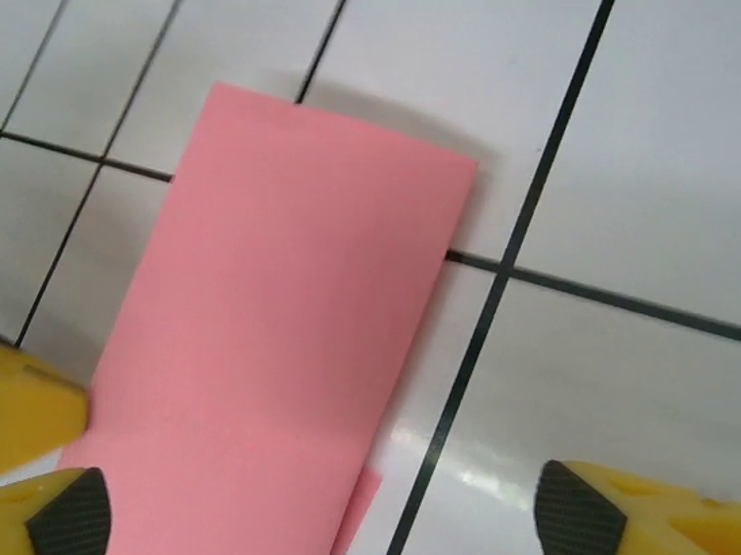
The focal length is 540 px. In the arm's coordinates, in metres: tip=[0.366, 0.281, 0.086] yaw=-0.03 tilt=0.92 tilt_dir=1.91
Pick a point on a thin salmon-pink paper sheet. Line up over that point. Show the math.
Thin salmon-pink paper sheet: at (258, 346)
Where the gripper would land: (428, 497)
Error right in the picture ≈ -0.046 m
Error up in the picture ≈ 0.047 m
Picture right, in the arm's axes = (cos(yaw), sin(yaw)) = (cos(-0.03), sin(-0.03)) = (1.000, -0.030)
Picture up, in the arm's axes = (-sin(yaw), cos(yaw)) = (0.030, 1.000)
Move = error right × picture right + error up × picture up = -0.046 × (1.000, -0.030) + 0.047 × (0.030, 1.000) = (-0.045, 0.048) m
Target = tip + move = (0.366, 0.281) + (-0.045, 0.048) = (0.321, 0.329) m
Length of the move = √((-0.045)² + 0.048²) = 0.066 m
Lined up already (within 0.02 m)? 0.066 ≥ 0.02, so no
